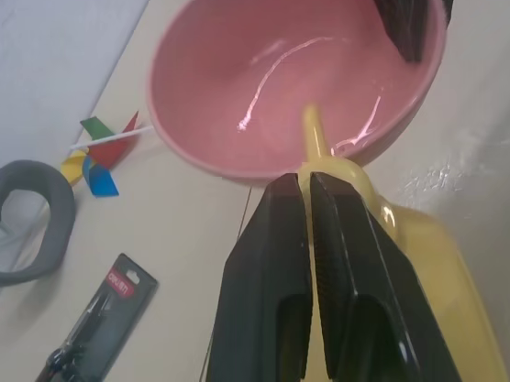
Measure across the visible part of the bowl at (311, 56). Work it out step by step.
Real size: about 12.2 cm
Endpoints: (148, 86), (445, 32)
Apparent size = sqrt((445 - 148)^2 + (86 - 32)^2) = 302 px
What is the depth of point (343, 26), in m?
0.181
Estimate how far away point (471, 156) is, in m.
0.268
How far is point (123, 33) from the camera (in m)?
0.675
